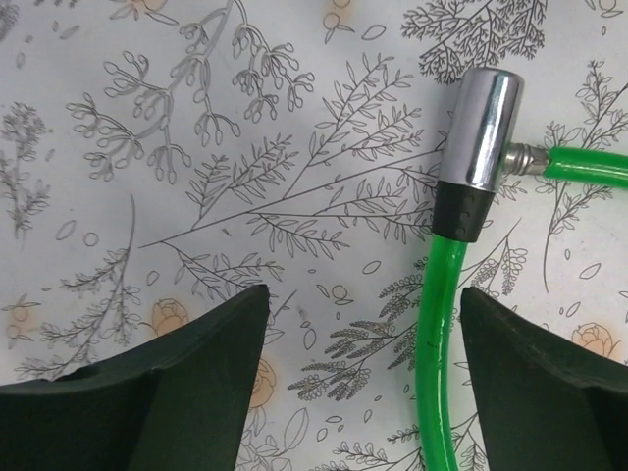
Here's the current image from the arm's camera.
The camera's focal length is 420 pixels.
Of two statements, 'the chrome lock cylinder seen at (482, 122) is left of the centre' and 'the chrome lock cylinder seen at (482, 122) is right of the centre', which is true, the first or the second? the second
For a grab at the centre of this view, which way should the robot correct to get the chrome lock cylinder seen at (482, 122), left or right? right
